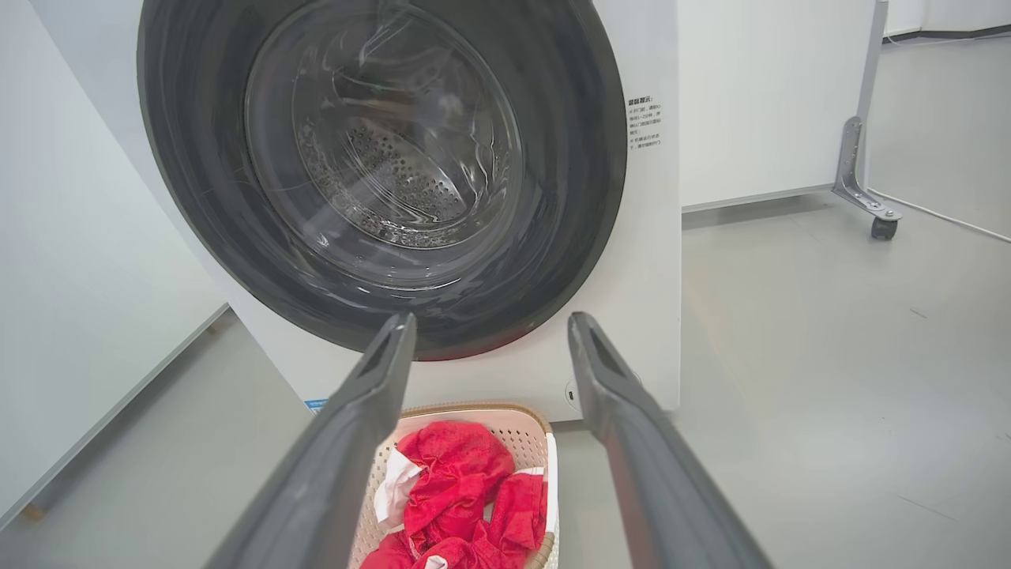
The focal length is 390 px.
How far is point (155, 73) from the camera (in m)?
0.349
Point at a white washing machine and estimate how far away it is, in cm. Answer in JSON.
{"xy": [415, 147], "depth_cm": 44.8}
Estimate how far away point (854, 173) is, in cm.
95.1
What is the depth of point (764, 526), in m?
0.452
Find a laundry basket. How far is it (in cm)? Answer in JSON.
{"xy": [514, 421], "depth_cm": 52.2}
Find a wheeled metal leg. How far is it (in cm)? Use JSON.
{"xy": [847, 188], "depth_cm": 96.2}
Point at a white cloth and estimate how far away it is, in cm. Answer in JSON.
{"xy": [401, 469], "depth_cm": 51.0}
